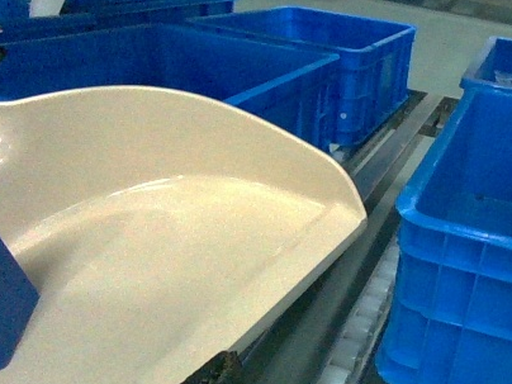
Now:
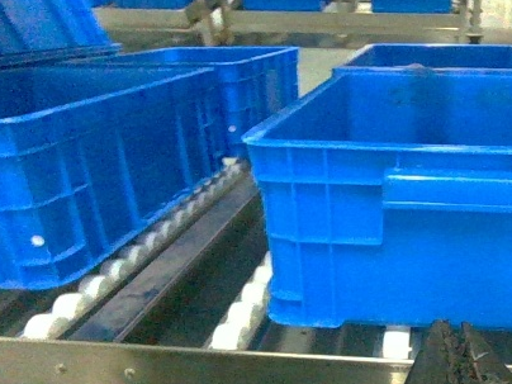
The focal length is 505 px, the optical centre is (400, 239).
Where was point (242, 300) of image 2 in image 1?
[346, 337]
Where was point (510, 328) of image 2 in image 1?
out of view
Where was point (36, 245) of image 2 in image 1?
hidden
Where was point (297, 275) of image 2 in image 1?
[418, 345]
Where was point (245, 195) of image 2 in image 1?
hidden
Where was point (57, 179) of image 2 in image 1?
hidden
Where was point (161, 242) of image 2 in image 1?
hidden
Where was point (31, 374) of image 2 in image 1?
out of view
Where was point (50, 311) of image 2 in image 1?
hidden
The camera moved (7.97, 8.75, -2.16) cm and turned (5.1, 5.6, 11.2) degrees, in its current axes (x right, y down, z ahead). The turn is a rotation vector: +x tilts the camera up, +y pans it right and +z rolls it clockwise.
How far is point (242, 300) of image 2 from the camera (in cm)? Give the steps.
In image 1: (346, 337)
Lens distortion: small
With the camera's turn undone = (346, 337) rotated by (-5.1, -5.6, -11.2) degrees = (319, 400)
Shift in y = 400 - 300 = 100 px
Pixels from centre = 400 - 239 = 161 px
Depth = (focal length * move down - pixels from centre * move ahead) / shift = (505 * 8.75 - 161 * (-2.16)) / 100 = (4418.75 - (-347.76)) / 100 = 4766.51 / 100 = 47.7 cm
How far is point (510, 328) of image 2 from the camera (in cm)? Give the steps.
In image 1: out of view, so can't triangulate
Depth ~ 42.1 cm
